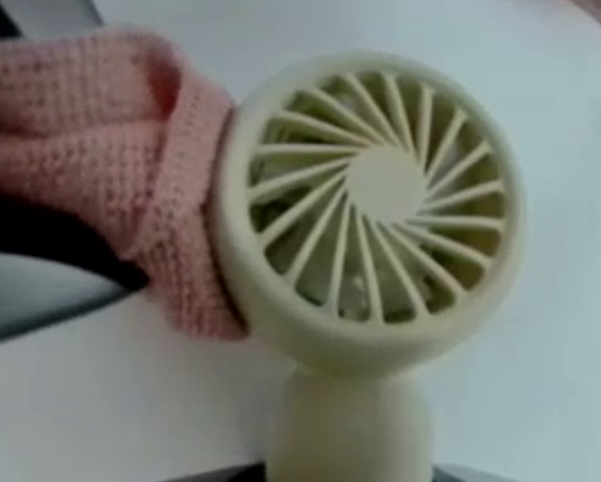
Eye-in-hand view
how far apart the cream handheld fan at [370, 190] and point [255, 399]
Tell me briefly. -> Best guess: 7.1 cm.
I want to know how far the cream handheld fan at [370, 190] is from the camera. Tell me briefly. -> Around 6.7 cm.
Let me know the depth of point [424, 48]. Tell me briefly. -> 12.2 cm, roughly.
